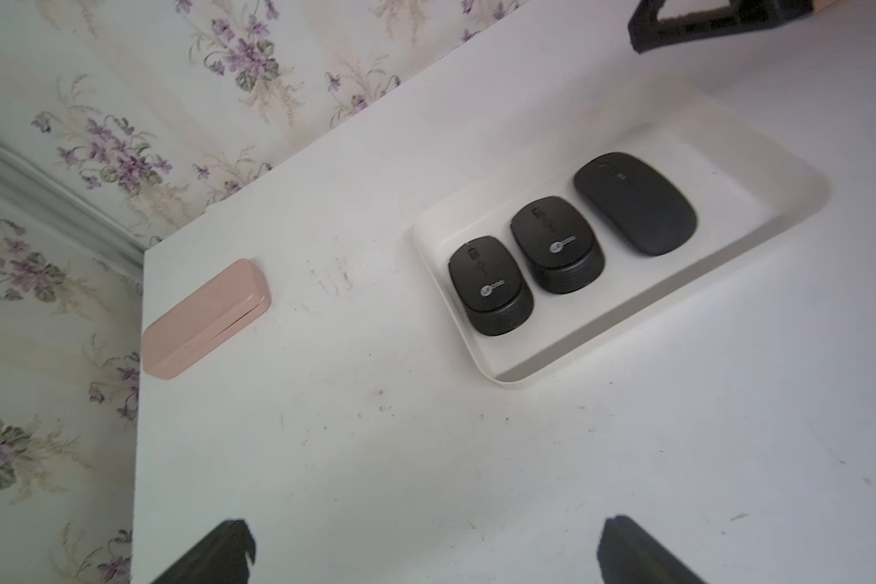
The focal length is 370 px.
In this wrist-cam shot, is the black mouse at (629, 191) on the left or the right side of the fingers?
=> right
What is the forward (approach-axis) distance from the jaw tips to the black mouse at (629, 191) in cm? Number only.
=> 26.8
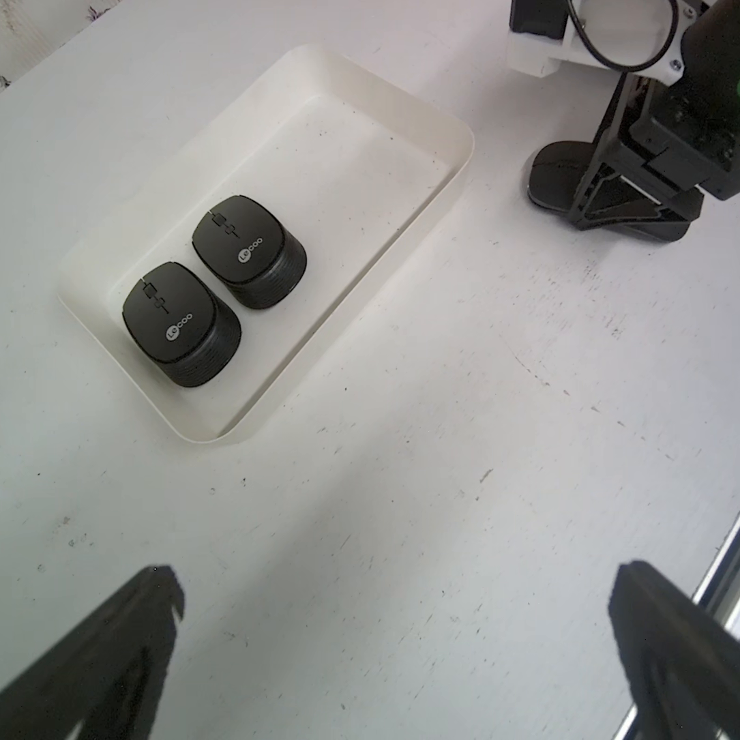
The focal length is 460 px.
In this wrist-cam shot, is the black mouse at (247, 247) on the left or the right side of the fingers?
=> left
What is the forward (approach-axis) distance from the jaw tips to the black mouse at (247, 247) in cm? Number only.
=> 24.7
